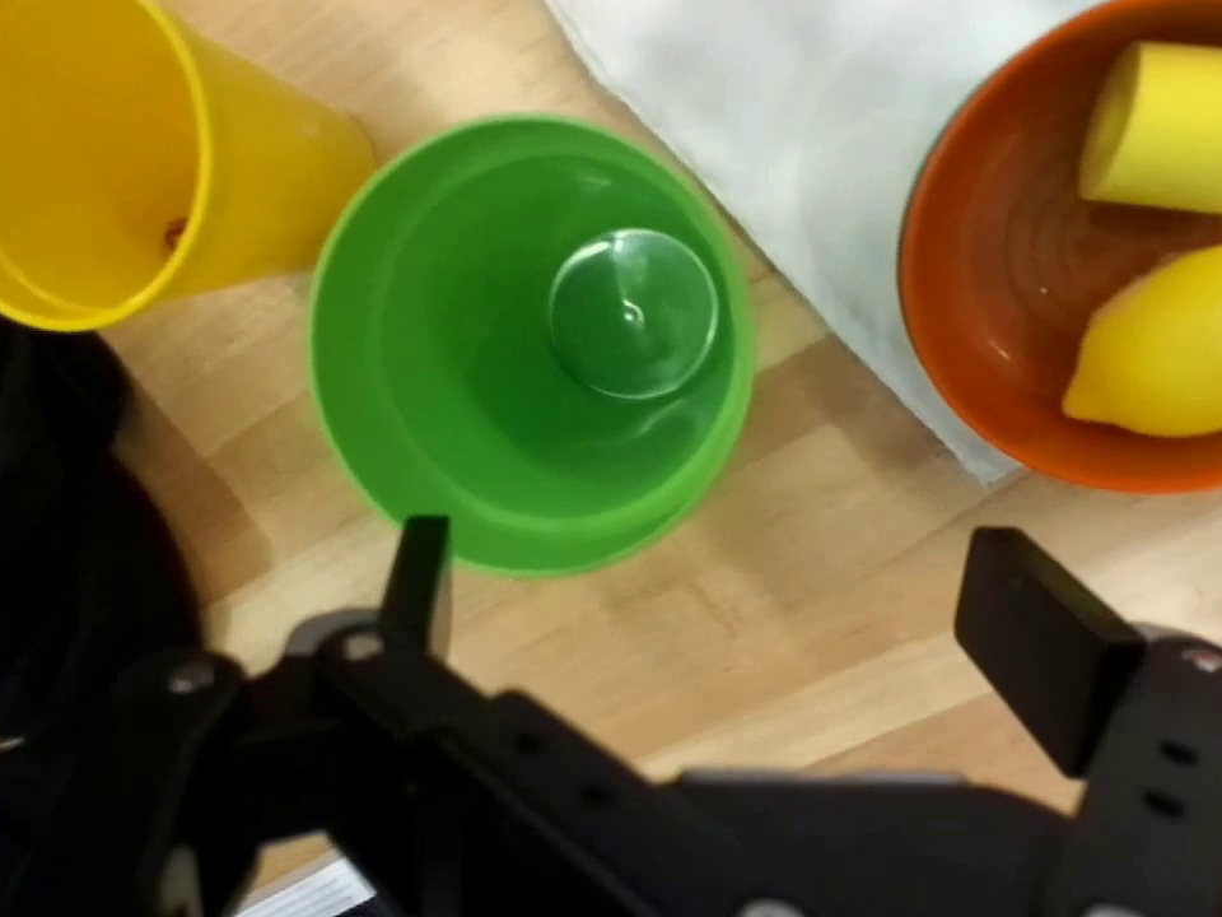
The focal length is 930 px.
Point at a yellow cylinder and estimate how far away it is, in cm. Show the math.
Pixel: (1203, 127)
Endpoints: (1191, 210), (1207, 48)
Apparent span = √((1207 − 1191)² + (210 − 48)²) = 163 px
Actual span ≈ 3.6 cm
Depth = focal length × actual span ÷ apparent span = 930 × 3.6 ÷ 163 = 20.5 cm
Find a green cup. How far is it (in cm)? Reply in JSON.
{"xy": [476, 369], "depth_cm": 25.3}
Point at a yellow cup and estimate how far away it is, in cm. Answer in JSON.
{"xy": [285, 180], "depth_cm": 25.6}
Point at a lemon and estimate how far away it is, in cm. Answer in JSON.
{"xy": [1209, 344], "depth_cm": 21.7}
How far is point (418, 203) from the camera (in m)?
0.195
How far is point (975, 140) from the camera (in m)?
0.234
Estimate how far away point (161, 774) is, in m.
0.090
